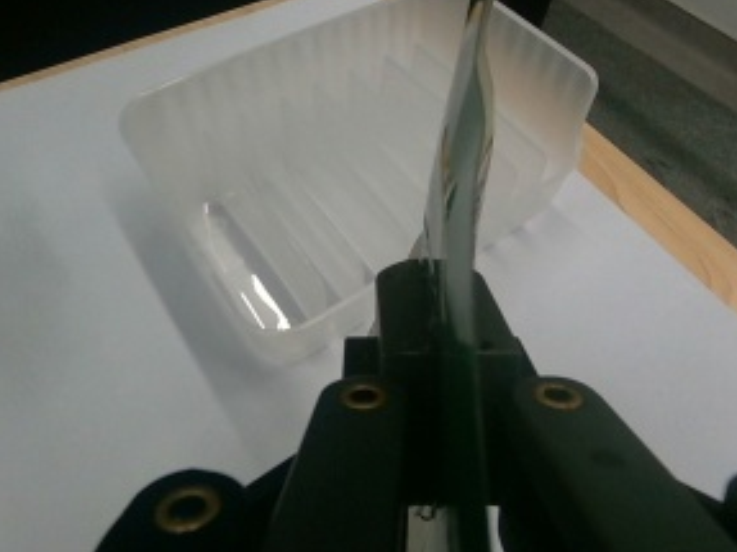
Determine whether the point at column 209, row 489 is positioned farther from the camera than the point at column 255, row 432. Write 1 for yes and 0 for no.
0

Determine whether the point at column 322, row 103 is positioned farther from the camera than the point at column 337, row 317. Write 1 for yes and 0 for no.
1

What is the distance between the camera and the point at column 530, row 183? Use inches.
The point at column 530, row 183 lies at roughly 12.5 inches from the camera.

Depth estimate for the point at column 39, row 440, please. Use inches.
The distance from the camera to the point at column 39, row 440 is 11.1 inches.

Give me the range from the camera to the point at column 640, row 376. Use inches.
The depth at the point at column 640, row 376 is 12.1 inches.

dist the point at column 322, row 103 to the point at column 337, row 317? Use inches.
The estimated distance from the point at column 337, row 317 to the point at column 322, row 103 is 6.0 inches.

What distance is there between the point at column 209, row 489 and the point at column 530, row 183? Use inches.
Measured point to point, the point at column 209, row 489 and the point at column 530, row 183 are 11.4 inches apart.

